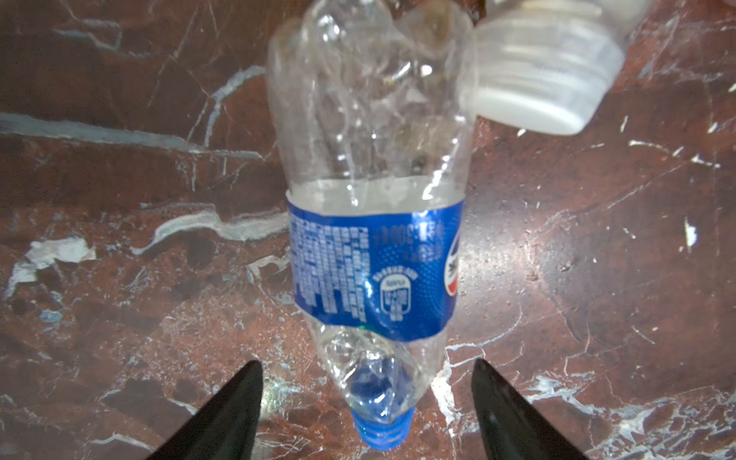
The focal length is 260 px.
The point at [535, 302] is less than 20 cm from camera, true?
yes
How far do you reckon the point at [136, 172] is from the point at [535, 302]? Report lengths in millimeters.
around 196 mm
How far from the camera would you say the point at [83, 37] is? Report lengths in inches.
around 3.8 in
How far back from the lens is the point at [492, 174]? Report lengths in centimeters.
around 11.3 cm
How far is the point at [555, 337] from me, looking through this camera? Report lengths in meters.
around 0.137 m
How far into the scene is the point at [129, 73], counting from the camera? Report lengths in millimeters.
around 101 mm
